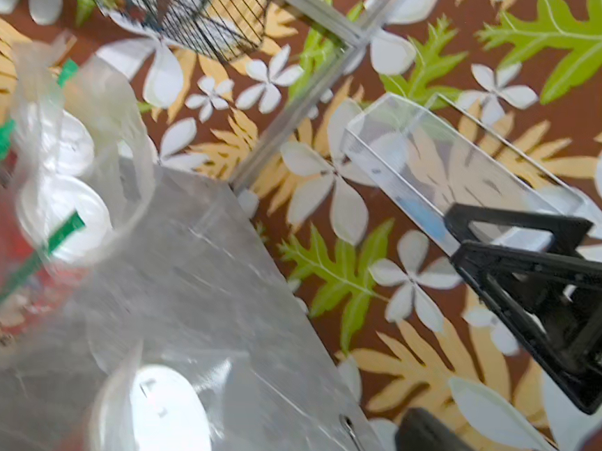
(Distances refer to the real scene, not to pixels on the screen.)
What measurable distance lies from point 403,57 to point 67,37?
599mm

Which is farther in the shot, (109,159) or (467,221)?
(109,159)

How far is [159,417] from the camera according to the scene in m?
0.301

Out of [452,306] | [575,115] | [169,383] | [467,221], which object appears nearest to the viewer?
[169,383]

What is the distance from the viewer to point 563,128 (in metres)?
0.775

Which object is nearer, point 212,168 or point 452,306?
point 452,306

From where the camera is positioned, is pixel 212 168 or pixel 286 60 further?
pixel 212 168

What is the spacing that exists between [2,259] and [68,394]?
0.175m

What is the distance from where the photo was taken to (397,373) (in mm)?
880

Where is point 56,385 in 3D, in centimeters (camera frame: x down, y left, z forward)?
(15.8, 25.0, 45.4)

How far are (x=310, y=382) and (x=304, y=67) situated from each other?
548mm

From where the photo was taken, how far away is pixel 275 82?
94.5 cm

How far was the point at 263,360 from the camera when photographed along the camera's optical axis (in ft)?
2.427

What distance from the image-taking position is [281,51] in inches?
35.00

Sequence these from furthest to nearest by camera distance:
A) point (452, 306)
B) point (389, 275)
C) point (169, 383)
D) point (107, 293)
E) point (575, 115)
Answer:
point (389, 275)
point (452, 306)
point (575, 115)
point (107, 293)
point (169, 383)

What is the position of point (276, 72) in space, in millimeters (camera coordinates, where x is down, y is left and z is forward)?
(-282, 50, 923)

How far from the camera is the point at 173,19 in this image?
681mm

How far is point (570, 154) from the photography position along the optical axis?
76.7 cm

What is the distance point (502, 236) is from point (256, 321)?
494 millimetres

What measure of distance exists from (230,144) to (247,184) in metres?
0.119

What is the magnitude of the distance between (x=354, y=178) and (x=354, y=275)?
170 millimetres

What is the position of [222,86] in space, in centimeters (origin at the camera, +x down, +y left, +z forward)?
(-24.6, 14.7, 86.8)

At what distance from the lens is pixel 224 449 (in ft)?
1.140
